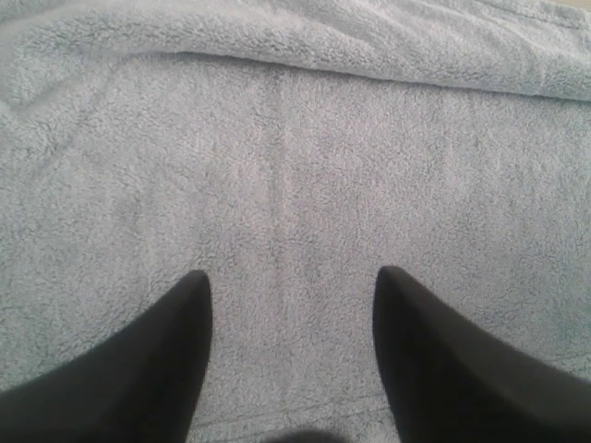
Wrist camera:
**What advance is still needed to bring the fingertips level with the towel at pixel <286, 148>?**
~5.0 in

